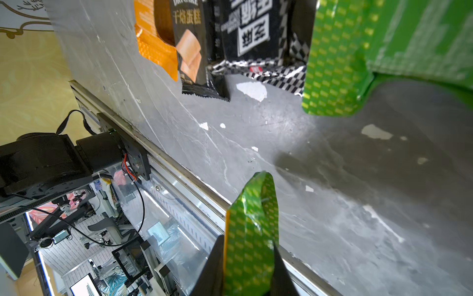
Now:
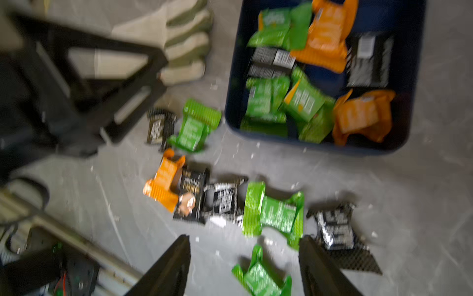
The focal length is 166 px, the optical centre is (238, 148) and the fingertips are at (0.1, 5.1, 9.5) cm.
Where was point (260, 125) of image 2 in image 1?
out of view
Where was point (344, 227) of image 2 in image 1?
out of view
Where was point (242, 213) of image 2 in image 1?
[303, 56]
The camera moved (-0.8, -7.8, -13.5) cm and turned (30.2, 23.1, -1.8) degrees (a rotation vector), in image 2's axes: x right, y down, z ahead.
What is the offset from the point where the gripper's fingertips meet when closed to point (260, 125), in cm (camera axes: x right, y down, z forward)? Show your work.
Same point in image 1: out of view, so can't triangulate
Depth ≈ 23.2 cm
Right of the camera ≈ 3.0 cm
Down from the camera ≈ -3.0 cm
From the fingertips = (right, down, depth) - fingertips = (3.0, -3.0, 23.2) - (0.1, 5.1, 9.5) = (2.9, -8.1, 13.7) cm
Between the fingers? no
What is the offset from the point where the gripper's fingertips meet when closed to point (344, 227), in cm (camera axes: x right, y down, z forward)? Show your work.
Same point in image 1: out of view, so can't triangulate
Depth ≈ 19.3 cm
Right of the camera ≈ 12.3 cm
Down from the camera ≈ 8.6 cm
From the fingertips = (right, down, depth) - fingertips = (12.3, 8.6, 19.3) - (0.1, 5.1, 9.5) = (12.2, 3.5, 9.8) cm
Between the fingers? no
